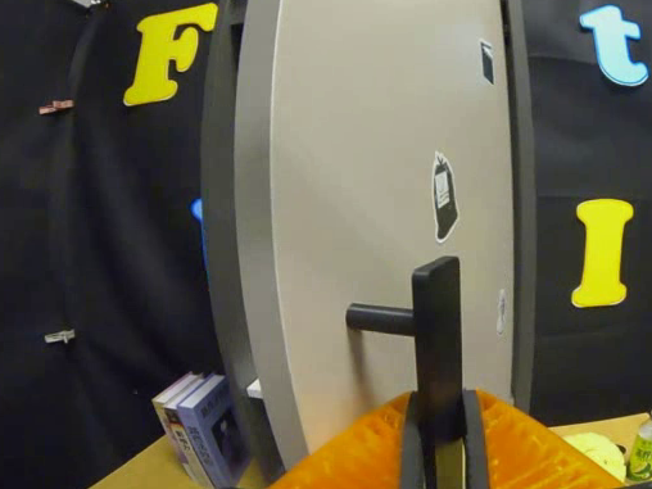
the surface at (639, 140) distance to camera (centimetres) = 80
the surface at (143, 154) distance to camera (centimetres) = 95
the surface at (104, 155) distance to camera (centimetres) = 96
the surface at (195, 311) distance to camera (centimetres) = 96
